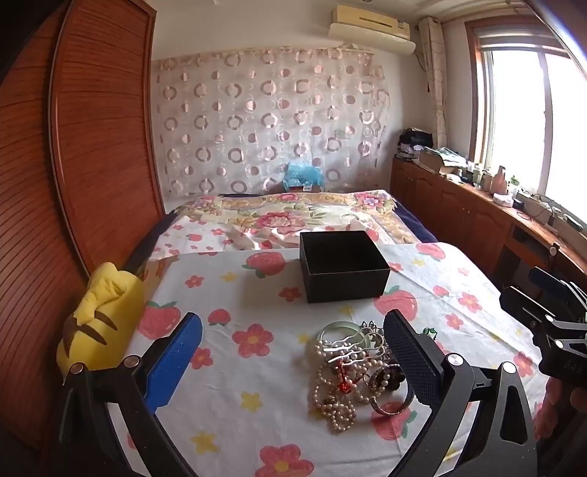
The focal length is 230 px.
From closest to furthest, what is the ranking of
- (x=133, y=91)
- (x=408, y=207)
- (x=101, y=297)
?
(x=101, y=297) < (x=133, y=91) < (x=408, y=207)

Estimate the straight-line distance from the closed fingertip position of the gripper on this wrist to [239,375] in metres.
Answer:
0.168

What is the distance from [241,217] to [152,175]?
0.606m

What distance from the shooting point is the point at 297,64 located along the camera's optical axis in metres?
1.548

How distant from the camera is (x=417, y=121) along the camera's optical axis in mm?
1887

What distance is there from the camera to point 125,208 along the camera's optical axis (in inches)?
32.53

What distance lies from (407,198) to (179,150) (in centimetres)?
226.7

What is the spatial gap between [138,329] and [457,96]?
8.518 feet

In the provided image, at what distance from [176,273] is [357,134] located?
2119 millimetres

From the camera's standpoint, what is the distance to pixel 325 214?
4.279ft

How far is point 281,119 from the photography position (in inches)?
72.41

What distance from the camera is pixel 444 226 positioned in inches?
58.63

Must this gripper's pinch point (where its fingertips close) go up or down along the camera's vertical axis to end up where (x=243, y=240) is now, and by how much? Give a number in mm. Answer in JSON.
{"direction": "up", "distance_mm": 75}

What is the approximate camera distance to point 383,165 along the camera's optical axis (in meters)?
2.139

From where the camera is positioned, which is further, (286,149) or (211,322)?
(286,149)

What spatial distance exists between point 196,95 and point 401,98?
6.677ft

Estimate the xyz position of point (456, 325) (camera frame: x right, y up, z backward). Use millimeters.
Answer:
(262, -121, -279)

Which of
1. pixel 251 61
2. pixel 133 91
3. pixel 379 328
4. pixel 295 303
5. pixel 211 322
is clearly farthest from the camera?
pixel 251 61

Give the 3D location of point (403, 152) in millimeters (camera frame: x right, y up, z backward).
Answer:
(1138, 1006, -1989)

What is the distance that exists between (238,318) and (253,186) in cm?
199.5

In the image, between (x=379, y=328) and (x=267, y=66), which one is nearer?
(x=379, y=328)

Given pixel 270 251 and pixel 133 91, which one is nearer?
pixel 270 251

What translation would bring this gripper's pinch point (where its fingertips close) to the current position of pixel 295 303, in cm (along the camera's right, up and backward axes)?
(0.4, -4.8, -21.2)

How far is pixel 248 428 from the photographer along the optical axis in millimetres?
177

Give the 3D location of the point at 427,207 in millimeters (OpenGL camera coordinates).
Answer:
(1160, 363, -1681)

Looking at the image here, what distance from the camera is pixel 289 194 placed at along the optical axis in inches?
59.35

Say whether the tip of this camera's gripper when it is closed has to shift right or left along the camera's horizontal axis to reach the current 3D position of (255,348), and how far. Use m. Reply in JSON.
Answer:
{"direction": "left", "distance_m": 0.049}
